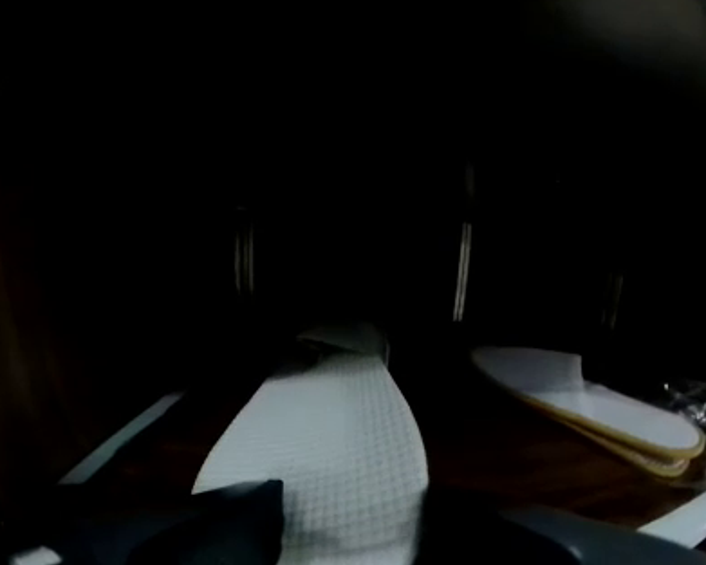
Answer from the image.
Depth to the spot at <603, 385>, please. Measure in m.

0.19 metres.

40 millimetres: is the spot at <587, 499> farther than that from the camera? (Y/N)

Y.

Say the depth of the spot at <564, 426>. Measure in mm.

177 millimetres.

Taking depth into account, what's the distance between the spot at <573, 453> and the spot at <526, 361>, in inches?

5 inches.

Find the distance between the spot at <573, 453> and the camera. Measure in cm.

15 centimetres.

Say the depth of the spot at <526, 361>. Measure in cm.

26 centimetres.

